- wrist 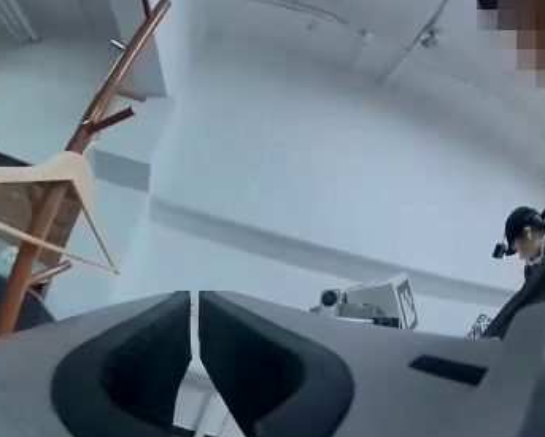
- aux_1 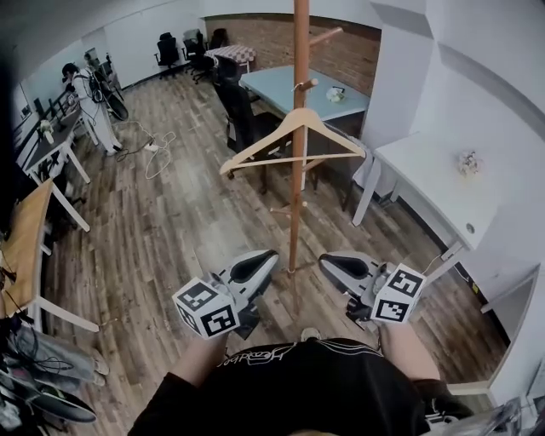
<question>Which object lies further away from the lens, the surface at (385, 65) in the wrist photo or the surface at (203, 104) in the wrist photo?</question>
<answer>the surface at (385, 65) in the wrist photo</answer>
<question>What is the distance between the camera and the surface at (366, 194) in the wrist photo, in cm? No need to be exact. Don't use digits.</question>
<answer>one hundred eighty-three centimetres</answer>
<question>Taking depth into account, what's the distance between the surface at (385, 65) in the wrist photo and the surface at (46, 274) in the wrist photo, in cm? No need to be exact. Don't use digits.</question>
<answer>two hundred sixty-six centimetres</answer>
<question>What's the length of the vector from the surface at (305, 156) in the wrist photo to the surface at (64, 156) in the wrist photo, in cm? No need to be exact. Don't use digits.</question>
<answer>one hundred sixty-three centimetres</answer>
